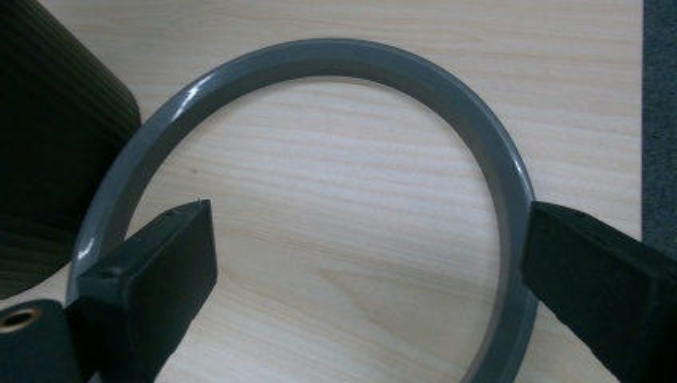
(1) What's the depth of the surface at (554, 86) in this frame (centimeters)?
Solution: 19.9 cm.
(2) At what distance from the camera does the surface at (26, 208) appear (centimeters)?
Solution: 18.6 cm.
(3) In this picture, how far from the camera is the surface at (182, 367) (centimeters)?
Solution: 18.3 cm.
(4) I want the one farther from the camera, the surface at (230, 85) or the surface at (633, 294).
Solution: The surface at (230, 85).
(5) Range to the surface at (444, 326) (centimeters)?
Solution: 16.3 cm.
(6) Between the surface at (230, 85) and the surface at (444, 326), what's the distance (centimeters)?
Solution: 20.2 cm.
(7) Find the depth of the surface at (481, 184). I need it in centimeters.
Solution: 18.6 cm.
